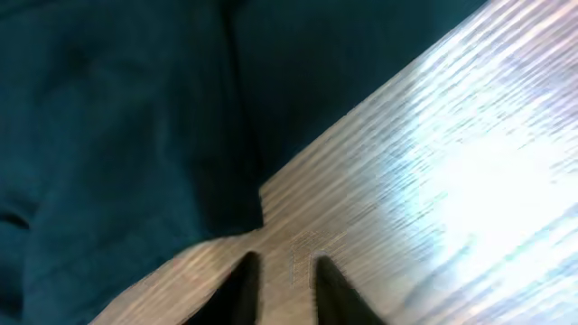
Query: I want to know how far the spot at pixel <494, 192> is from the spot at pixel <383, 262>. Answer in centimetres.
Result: about 5.9 centimetres
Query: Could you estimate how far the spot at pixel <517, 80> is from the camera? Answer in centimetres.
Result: about 10.4 centimetres
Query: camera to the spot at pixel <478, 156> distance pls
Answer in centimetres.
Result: about 11.7 centimetres
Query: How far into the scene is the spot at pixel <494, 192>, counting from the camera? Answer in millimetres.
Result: about 123 millimetres
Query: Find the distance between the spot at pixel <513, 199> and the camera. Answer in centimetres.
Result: about 12.3 centimetres
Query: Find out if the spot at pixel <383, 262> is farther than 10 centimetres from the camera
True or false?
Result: true
